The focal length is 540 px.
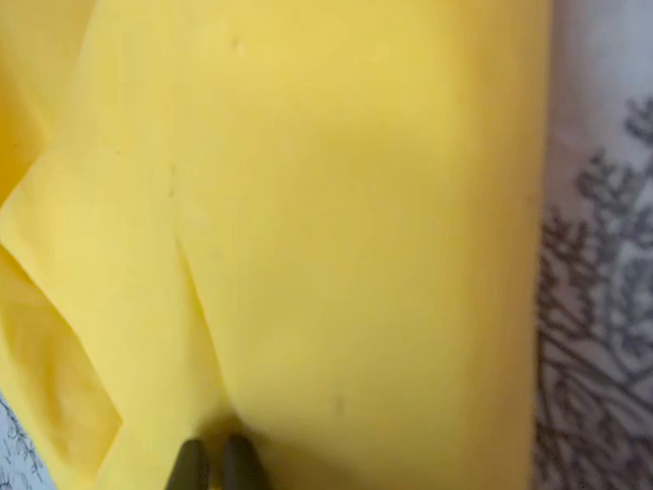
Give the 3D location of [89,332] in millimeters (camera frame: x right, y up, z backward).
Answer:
(-51, -18, -111)

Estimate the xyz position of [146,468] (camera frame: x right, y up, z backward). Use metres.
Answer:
(-0.037, -0.042, -0.110)

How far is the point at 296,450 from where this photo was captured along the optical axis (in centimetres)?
8.4

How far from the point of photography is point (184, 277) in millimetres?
89

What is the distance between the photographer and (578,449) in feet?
0.23

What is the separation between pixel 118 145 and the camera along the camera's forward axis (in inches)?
3.61

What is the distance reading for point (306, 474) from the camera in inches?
3.30

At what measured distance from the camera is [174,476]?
0.280 feet

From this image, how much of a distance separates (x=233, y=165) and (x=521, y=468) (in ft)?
0.16

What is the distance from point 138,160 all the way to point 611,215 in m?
0.07

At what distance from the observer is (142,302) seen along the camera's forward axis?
98mm

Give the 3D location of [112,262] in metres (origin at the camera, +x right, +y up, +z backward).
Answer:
(-0.042, -0.003, -0.101)

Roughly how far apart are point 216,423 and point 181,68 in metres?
0.06

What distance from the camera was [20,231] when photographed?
0.11 metres

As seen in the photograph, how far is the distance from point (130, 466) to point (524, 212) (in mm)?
94

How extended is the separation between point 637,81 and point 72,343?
113 mm

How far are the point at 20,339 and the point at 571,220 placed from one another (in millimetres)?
111

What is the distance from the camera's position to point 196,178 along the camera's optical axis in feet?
0.27
